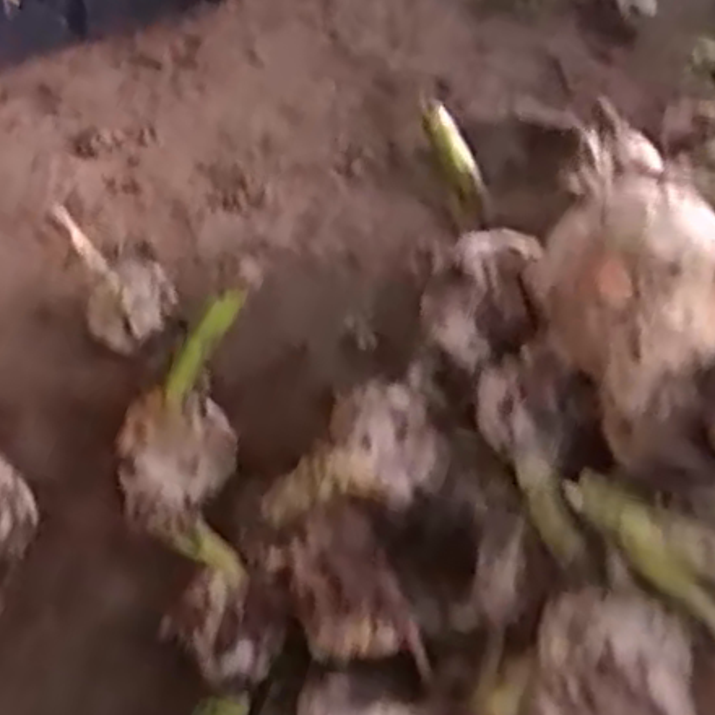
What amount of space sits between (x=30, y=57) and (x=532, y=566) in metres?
0.465

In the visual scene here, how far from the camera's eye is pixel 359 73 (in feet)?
2.117

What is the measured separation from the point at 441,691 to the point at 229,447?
163mm

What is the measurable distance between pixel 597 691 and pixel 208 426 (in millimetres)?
214

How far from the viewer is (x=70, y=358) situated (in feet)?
1.604

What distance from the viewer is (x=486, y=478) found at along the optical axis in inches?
15.74

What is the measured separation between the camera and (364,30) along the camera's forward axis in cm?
66.9

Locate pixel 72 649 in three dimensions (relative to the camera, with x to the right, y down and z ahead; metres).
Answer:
(-0.113, 0.115, 0.406)

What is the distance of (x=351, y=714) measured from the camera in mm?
308

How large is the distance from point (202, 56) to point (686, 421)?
45.1cm

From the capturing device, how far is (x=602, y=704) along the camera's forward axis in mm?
280

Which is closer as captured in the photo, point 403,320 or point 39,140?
point 403,320

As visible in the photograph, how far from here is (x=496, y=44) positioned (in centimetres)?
67.9

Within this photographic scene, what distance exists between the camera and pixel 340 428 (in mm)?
377

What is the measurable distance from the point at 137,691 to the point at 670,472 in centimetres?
22.4

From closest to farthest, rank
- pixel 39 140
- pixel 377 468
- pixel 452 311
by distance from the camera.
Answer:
1. pixel 377 468
2. pixel 452 311
3. pixel 39 140

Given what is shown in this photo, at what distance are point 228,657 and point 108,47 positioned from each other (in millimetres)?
415

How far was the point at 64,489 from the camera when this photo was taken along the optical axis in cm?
44.6

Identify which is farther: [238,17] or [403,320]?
[238,17]

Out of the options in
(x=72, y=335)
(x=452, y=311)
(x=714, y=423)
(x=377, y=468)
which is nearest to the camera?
(x=714, y=423)

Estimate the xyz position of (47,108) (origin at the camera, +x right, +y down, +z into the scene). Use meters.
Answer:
(-0.190, -0.153, 0.604)

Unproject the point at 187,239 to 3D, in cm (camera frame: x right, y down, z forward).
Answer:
(-9.3, -6.4, 55.0)
